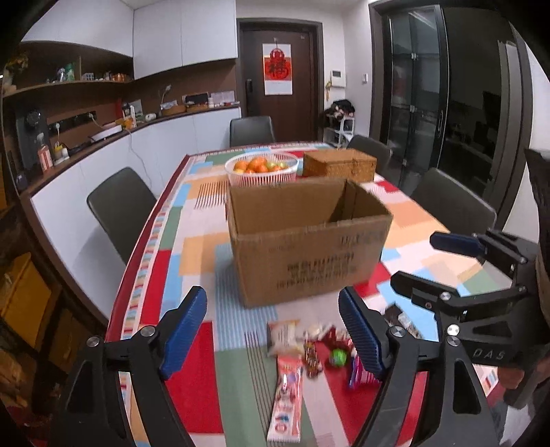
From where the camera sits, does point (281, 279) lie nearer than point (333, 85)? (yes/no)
yes
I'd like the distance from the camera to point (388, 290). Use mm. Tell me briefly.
Approximately 347 millimetres.
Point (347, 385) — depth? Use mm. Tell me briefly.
Around 221 millimetres.
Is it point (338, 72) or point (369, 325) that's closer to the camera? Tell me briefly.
Should be point (369, 325).
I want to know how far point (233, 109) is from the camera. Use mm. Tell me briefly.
About 1740 millimetres from the camera.
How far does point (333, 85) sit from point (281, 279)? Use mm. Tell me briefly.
Roughly 2562 millimetres.
